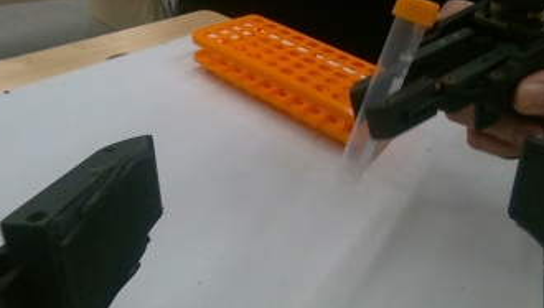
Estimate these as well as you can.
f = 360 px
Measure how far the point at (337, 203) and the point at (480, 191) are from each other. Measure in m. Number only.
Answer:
0.160
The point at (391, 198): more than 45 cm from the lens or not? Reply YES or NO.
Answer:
NO
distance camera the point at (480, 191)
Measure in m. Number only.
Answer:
0.349
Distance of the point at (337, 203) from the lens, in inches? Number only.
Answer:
12.2
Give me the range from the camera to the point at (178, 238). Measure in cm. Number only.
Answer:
26.1
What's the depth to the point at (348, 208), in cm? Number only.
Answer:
30.7
